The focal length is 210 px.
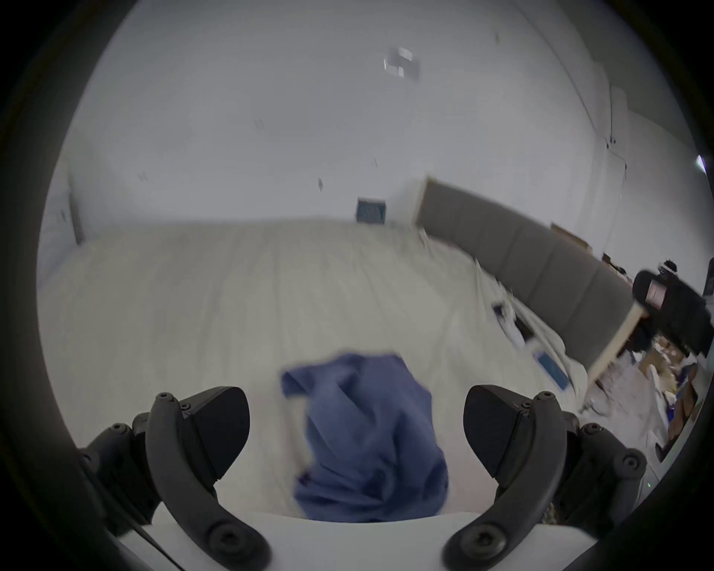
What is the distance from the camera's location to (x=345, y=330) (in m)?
0.425

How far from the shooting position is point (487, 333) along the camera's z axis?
0.483m

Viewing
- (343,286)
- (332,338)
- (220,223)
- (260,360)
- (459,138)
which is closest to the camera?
(260,360)

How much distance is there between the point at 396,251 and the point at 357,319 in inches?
17.15

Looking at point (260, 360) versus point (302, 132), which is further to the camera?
point (302, 132)

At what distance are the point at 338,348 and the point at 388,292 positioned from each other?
0.241 meters

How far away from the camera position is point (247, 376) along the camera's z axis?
0.290m

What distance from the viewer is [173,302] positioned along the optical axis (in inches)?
14.22

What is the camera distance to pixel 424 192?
1.101 meters

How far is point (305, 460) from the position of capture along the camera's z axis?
0.208m

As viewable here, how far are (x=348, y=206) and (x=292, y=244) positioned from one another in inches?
20.43

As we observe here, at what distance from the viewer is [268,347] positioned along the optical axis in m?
0.349

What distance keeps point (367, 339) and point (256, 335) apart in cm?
21.9

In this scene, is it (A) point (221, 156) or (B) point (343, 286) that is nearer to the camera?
(B) point (343, 286)

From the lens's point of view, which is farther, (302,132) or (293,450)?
(302,132)

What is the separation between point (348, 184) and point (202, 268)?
83.5 cm

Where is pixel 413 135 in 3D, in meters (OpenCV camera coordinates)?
(0.319, -0.856, 0.972)

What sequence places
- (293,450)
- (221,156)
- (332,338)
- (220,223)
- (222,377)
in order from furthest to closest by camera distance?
(220,223)
(221,156)
(332,338)
(222,377)
(293,450)

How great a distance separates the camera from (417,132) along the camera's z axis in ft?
3.172

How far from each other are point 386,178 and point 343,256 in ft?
2.187

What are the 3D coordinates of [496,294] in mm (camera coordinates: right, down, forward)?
(490, 28, 639)

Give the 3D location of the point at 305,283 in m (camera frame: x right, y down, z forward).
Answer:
(-0.135, -0.008, 0.535)

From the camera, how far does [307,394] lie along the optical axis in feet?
0.963
